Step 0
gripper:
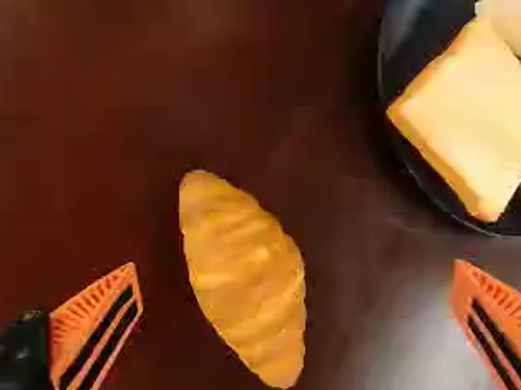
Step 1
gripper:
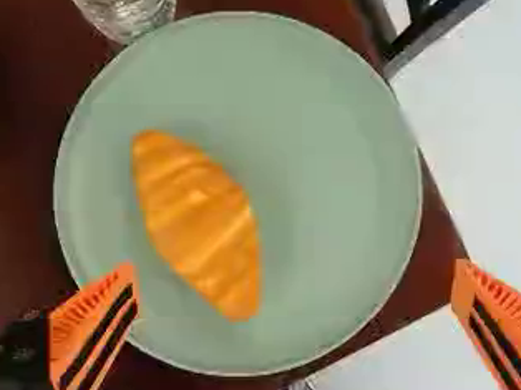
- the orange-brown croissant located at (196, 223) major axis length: 12cm
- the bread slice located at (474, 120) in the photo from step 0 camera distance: 28cm
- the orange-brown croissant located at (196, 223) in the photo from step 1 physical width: 7cm
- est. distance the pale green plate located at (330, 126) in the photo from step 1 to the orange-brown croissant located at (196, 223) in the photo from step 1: 12cm
